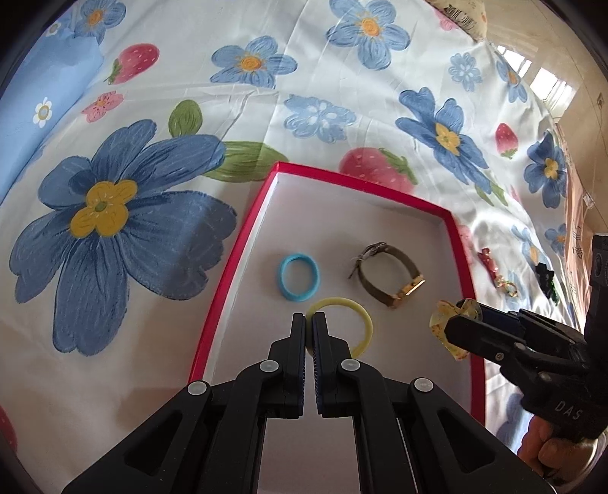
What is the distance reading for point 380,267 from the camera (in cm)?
21.0

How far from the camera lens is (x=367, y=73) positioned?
0.33 metres

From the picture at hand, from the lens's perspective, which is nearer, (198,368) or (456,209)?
(198,368)

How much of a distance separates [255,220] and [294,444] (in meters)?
0.18

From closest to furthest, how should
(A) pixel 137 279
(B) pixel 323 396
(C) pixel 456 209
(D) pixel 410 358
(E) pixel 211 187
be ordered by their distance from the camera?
(B) pixel 323 396
(A) pixel 137 279
(D) pixel 410 358
(E) pixel 211 187
(C) pixel 456 209

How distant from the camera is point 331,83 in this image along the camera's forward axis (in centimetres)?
33.1

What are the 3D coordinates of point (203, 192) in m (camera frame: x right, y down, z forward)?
(-0.099, -0.065, 0.200)

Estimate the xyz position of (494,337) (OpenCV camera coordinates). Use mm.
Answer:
(105, 43, 95)

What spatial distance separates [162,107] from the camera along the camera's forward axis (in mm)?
232

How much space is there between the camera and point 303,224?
0.22 meters

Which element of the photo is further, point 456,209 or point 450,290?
point 456,209

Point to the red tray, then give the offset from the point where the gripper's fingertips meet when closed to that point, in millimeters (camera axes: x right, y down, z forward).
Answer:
(224, 288), offset (-57, -15, 22)

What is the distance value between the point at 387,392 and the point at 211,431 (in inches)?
2.32

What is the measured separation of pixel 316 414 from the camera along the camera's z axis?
0.14 m

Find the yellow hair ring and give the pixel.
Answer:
[344, 323]

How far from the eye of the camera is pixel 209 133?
241 millimetres

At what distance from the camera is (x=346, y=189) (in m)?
0.24

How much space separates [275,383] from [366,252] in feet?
0.51

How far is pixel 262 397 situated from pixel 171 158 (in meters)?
0.25
